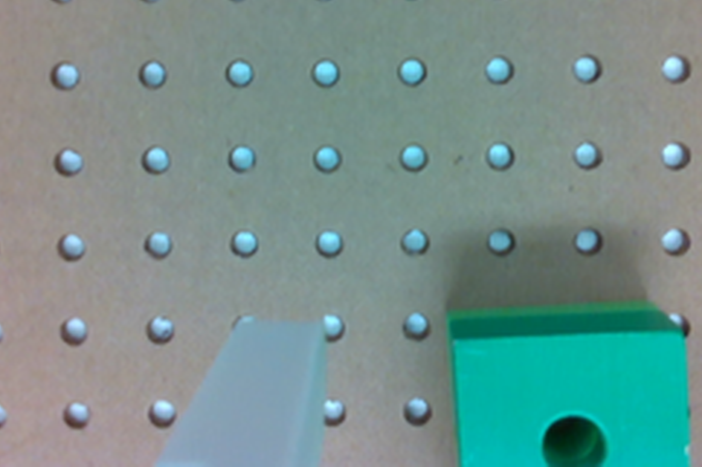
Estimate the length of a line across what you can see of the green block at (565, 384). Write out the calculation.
True size ≈ 6.0 cm
Edge pixels: (453, 384), (686, 384)
Size in pixels = 686 − 453 = 233 px
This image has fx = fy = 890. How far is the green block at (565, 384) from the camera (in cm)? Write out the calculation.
Distance from the camera = focal length × true size / size in pixels = 890 × 6.0 / 233 = 22.9 cm
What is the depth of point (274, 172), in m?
0.262
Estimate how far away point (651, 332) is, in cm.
23.3
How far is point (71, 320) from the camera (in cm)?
26.6
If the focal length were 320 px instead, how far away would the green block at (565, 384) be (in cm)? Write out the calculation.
Distance from the camera = focal length × true size / size in pixels = 320 × 6.0 / 233 = 8.2 cm
